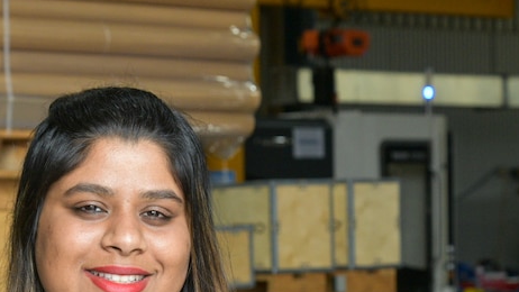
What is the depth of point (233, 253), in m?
6.555
